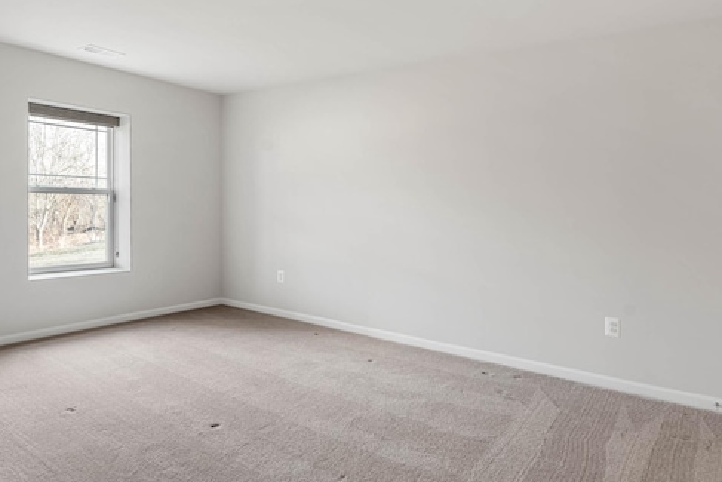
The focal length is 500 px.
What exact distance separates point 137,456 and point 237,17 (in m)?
2.53

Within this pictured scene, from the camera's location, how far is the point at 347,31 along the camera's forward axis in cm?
334

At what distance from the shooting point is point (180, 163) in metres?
5.08

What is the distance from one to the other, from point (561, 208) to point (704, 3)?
4.67 feet

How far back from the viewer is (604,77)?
3331 mm

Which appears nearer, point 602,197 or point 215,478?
point 215,478

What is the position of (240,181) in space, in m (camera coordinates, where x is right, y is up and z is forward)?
(-1.31, 0.65, 5.37)

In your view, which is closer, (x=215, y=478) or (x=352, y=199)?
(x=215, y=478)

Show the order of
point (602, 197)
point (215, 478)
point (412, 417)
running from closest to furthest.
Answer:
1. point (215, 478)
2. point (412, 417)
3. point (602, 197)

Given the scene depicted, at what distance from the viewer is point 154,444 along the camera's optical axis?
2.45 meters

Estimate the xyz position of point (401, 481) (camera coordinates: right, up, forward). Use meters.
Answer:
(0.17, -1.02, 2.20)

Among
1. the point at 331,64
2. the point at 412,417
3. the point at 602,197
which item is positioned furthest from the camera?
the point at 331,64

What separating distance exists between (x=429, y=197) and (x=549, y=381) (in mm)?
1613

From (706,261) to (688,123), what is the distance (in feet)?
2.75

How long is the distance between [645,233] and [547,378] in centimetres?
116

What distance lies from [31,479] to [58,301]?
2.49 m

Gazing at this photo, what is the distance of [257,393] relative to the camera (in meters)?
3.11

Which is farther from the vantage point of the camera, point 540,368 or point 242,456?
point 540,368

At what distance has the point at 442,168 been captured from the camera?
402cm

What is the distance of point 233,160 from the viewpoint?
5.40 metres

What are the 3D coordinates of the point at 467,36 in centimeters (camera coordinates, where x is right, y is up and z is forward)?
(74, 142, 341)

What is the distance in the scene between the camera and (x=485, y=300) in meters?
3.89

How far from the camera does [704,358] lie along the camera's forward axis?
3.12m
